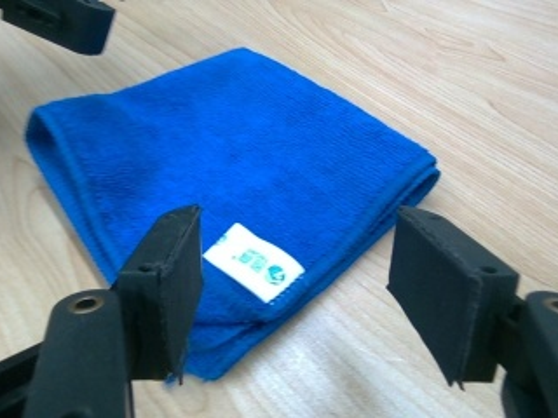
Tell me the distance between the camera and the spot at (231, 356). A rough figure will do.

Somewhere near 134 mm.

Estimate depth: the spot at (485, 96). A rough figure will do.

Around 237 mm.

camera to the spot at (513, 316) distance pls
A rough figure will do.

Its depth is about 72 mm.

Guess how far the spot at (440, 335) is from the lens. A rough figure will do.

The camera is 82 mm from the spot at (440, 335).

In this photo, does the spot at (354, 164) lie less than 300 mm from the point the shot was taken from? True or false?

True

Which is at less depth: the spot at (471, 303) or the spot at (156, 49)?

Should be the spot at (471, 303).

